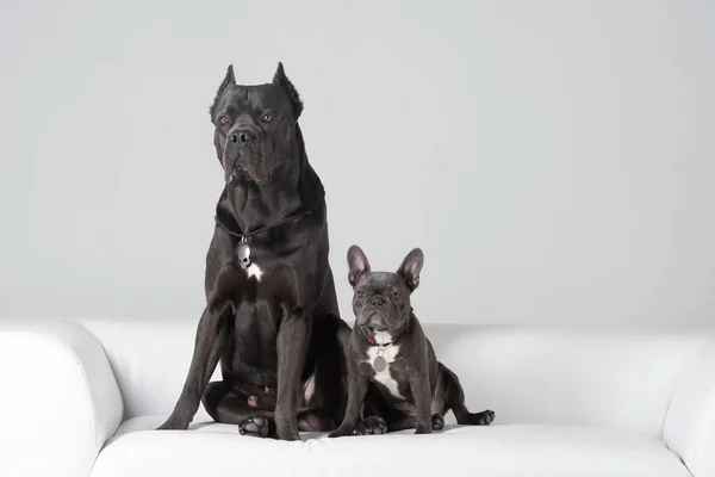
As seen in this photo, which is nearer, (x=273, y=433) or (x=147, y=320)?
(x=273, y=433)

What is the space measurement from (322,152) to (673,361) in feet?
8.45

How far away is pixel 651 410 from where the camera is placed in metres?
4.33

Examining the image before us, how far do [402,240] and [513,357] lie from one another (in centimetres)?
192

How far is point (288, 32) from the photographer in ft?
21.3

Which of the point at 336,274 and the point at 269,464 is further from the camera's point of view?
the point at 336,274

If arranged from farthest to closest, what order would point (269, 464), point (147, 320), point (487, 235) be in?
point (487, 235) > point (147, 320) > point (269, 464)

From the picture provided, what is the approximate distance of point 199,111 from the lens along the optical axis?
21.1 ft

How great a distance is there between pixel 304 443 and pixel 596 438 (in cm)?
92

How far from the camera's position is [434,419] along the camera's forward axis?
4016mm

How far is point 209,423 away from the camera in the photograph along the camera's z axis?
419 cm

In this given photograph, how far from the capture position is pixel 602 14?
647cm

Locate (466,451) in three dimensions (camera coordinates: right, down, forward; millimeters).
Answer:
(320, 624, 3527)

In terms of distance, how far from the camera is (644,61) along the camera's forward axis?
645 cm

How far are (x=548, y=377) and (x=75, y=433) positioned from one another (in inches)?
68.2

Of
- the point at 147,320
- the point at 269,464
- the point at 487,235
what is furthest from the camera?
the point at 487,235

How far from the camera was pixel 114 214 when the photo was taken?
6.37 meters

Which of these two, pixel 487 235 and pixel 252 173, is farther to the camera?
pixel 487 235

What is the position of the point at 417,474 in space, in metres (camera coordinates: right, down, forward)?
(0.17, 0.68, 3.48)

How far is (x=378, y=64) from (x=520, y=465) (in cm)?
338

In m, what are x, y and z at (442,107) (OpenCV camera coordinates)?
(0.45, -0.70, 6.41)

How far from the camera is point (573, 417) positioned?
174 inches

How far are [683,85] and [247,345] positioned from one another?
3.35m
